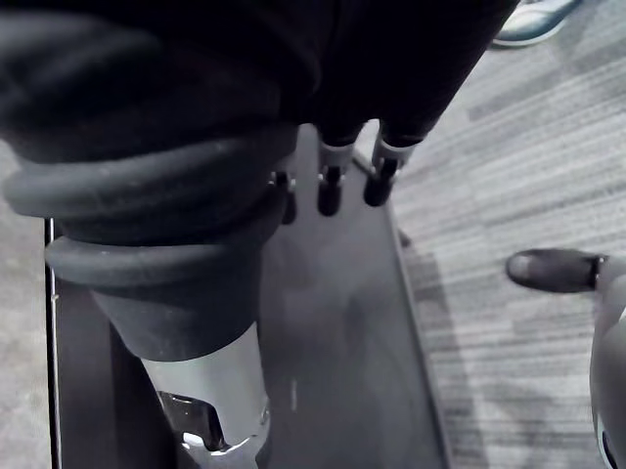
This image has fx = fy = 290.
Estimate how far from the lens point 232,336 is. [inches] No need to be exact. 3 inches
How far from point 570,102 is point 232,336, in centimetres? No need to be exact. 71 centimetres
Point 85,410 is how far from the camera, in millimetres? 102 millimetres
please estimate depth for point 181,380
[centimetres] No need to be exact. 7 centimetres
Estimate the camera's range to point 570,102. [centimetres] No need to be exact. 51 centimetres
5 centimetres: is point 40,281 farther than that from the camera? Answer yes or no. yes
